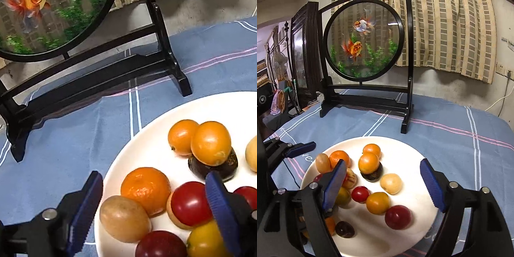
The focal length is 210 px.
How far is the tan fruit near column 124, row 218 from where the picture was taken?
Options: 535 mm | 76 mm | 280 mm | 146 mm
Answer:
146 mm
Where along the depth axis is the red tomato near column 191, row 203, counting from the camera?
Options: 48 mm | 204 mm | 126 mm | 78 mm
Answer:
126 mm
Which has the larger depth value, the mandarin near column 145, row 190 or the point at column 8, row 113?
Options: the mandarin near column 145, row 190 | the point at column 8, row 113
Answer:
the point at column 8, row 113
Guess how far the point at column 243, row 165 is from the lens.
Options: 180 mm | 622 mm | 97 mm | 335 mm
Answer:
180 mm
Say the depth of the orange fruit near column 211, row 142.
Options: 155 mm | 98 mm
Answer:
155 mm
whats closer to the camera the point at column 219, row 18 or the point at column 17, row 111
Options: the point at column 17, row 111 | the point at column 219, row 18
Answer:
the point at column 17, row 111
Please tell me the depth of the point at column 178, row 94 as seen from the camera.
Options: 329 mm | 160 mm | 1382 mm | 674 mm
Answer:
329 mm
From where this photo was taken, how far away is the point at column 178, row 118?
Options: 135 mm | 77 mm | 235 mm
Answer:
235 mm
